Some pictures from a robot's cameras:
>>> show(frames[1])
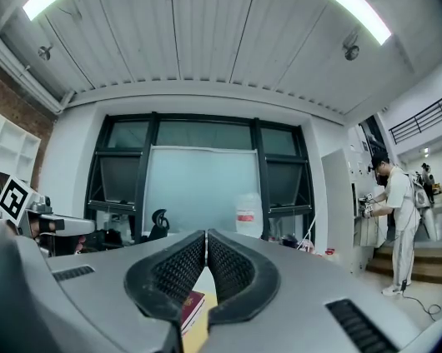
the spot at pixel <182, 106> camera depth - 168 cm
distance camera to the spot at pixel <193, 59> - 118 cm
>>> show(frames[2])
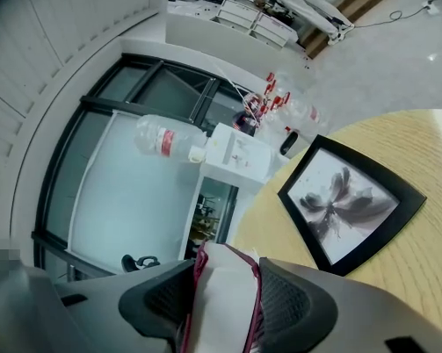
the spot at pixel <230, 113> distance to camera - 196 cm
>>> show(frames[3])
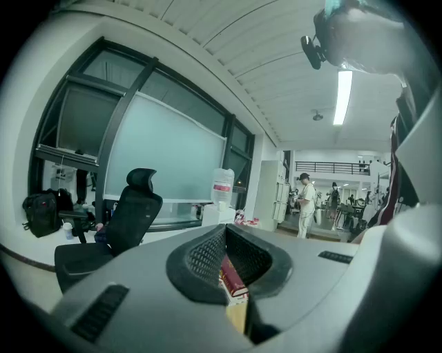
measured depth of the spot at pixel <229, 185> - 120 cm
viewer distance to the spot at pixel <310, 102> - 140 cm
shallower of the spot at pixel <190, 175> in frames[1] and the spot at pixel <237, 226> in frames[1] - The spot at pixel <237, 226> in frames[1]
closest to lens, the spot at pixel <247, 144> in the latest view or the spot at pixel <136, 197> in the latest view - The spot at pixel <136, 197> in the latest view
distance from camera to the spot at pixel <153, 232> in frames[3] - 105 cm
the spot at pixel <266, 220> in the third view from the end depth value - 166 cm
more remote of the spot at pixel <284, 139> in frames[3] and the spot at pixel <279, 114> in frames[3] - The spot at pixel <284, 139> in frames[3]
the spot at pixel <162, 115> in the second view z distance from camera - 132 cm
